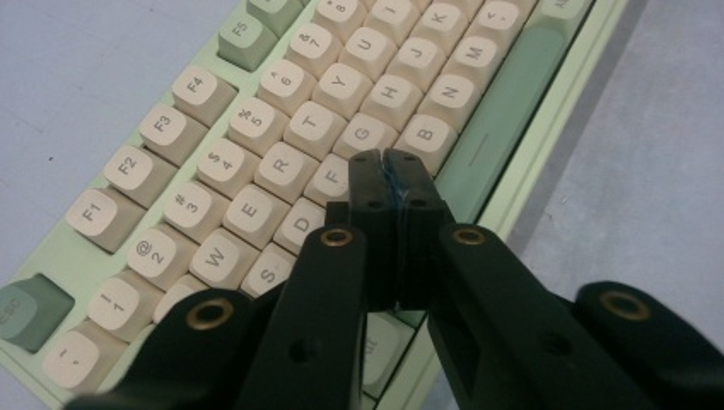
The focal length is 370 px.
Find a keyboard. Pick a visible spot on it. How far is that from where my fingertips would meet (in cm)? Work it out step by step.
Where the fingertips would meet: pixel (378, 189), depth: about 10.8 cm
Keyboard: pixel (258, 128), depth: about 13.1 cm
Forward = object depth - fingertip depth = 13.1 - 10.8 = 2.3 cm
Right of the fingertips: about -4.1 cm
Down from the fingertips: about -2.2 cm
Total distance = sqrt(forward^2 + right^2 + down^2) = sqrt(2.3^2 + (-4.1)^2 + (-2.2)^2) = 5.2 cm
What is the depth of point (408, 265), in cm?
8.5
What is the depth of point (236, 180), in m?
0.128
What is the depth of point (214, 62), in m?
0.151
